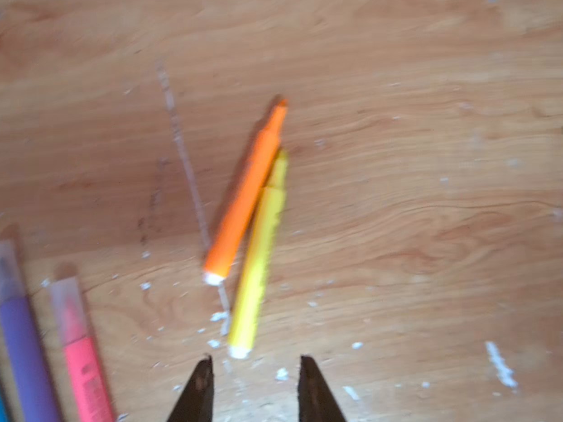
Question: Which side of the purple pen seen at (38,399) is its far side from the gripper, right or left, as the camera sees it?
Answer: Left.

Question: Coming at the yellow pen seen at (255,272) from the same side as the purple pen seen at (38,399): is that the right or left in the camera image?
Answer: Left.

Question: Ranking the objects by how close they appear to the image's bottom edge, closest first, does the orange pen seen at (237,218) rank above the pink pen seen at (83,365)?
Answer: No.

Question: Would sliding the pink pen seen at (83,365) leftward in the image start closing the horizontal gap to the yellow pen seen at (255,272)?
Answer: No.

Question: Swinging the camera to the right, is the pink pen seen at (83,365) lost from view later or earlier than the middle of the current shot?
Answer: Earlier.

